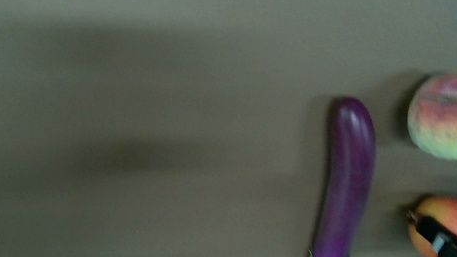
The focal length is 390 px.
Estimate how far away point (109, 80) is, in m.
0.329
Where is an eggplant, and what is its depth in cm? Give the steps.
Position in the image: (353, 142)
Edge pixels: (324, 198), (365, 205)
Apparent size = sqrt((365 - 324)^2 + (205 - 198)^2) = 42 px
True size ≈ 3.9 cm
Distance = focal length * true size / apparent size = 390 * 3.9 / 42 = 36.2 cm
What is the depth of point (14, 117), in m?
0.328
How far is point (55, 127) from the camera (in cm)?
33.7
